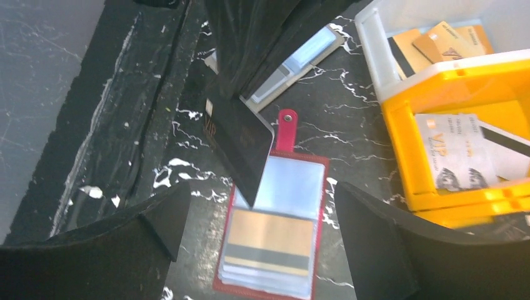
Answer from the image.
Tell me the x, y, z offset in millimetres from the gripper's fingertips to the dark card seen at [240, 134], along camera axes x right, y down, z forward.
(-12, -29, 0)
